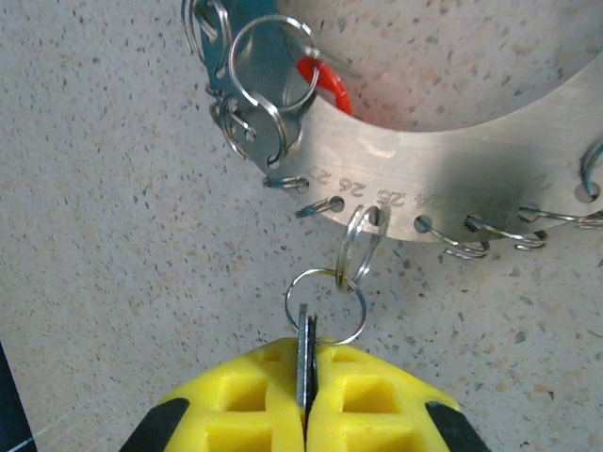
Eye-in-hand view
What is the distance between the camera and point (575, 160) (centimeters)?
9.3 cm
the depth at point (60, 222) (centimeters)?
23.7 cm
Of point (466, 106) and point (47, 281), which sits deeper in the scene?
point (47, 281)
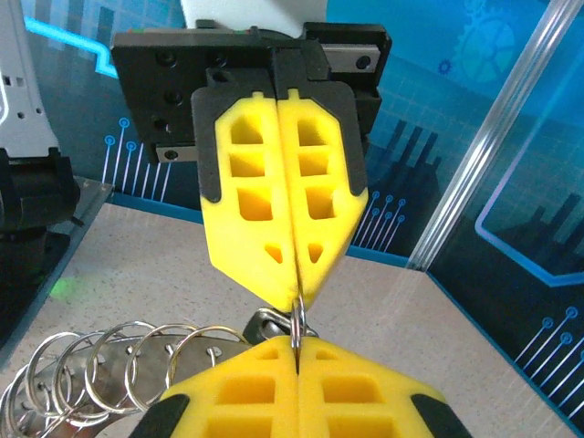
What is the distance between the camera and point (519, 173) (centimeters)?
72.4 cm
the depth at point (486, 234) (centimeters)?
76.4 cm
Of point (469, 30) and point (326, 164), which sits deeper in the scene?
point (469, 30)
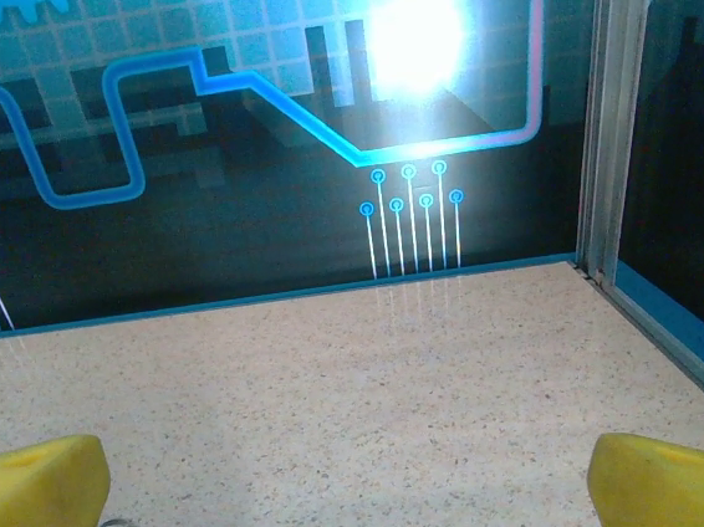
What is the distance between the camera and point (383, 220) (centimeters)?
61.0 cm
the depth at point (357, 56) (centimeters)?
53.4 cm
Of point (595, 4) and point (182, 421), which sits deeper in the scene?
point (595, 4)
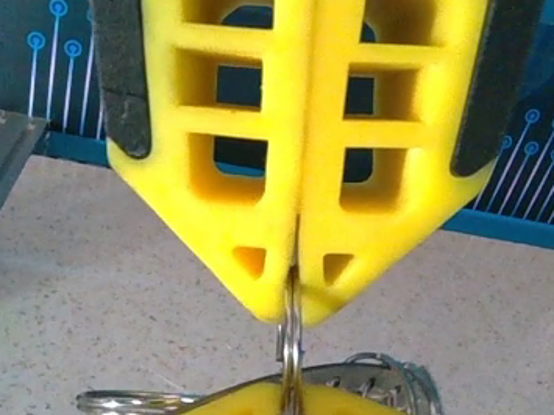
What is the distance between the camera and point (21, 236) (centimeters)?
49.0 cm
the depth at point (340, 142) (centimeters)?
7.9 cm
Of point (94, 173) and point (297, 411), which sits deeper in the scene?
point (94, 173)
